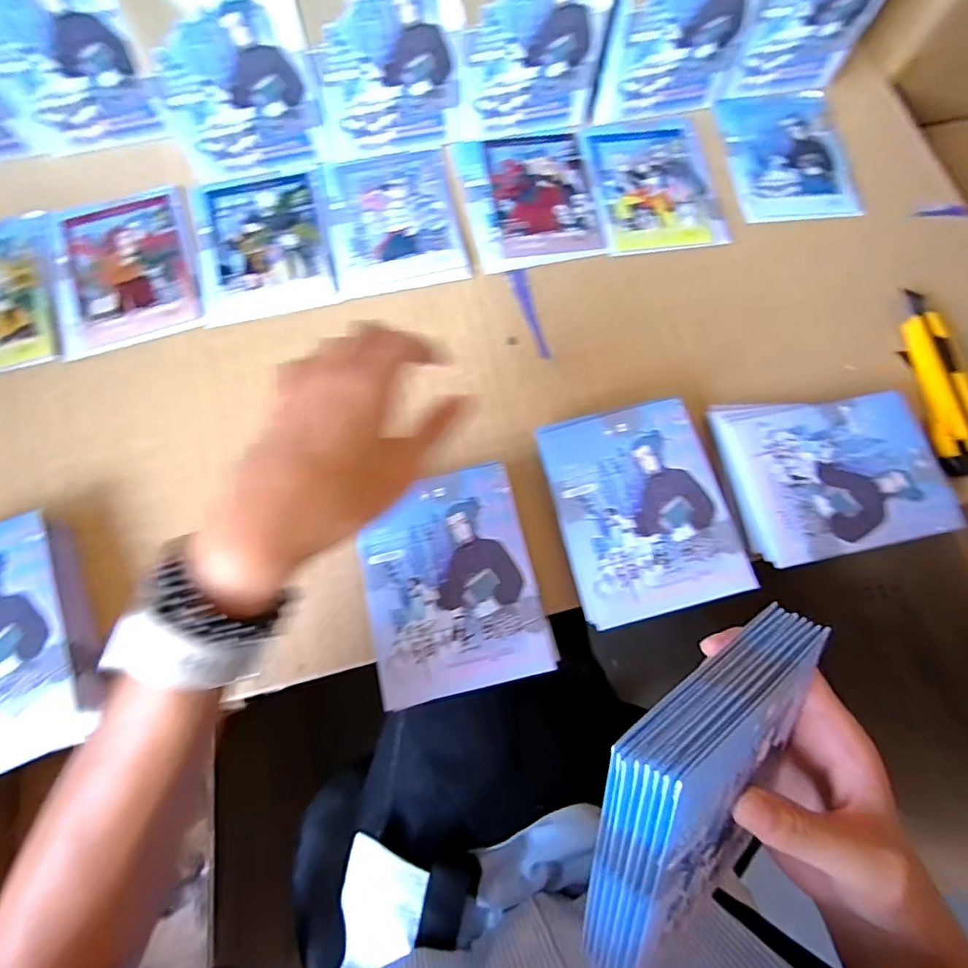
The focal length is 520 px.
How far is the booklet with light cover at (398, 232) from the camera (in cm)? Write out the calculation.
Opposite edges: (382, 156), (407, 290)
Physical span ≈ 11.9 cm
Span in the image = √((407 − 382)² + (290 − 156)²) = 136 px
Depth = focal length × physical span ÷ span in the image = 520 × 11.9 ÷ 136 = 45.5 cm
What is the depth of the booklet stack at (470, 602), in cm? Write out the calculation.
Opposite edges: (418, 482), (472, 691)
Physical span ≈ 14.9 cm
Span in the image = √((472 − 418)² + (691 − 482)²) = 216 px
Depth = focal length × physical span ÷ span in the image = 520 × 14.9 ÷ 216 = 35.9 cm
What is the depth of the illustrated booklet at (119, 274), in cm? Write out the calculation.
Opposite edges: (56, 290), (195, 255)
Physical span ≈ 11.9 cm
Span in the image = √((195 − 56)² + (290 − 255)²) = 143 px
Depth = focal length × physical span ÷ span in the image = 520 × 11.9 ÷ 143 = 43.3 cm
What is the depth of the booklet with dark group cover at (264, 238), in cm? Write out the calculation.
Opposite edges: (250, 180), (271, 317)
Physical span ≈ 11.8 cm
Span in the image = √((271 − 250)² + (317 − 180)²) = 139 px
Depth = focal length × physical span ÷ span in the image = 520 × 11.8 ÷ 139 = 44.1 cm
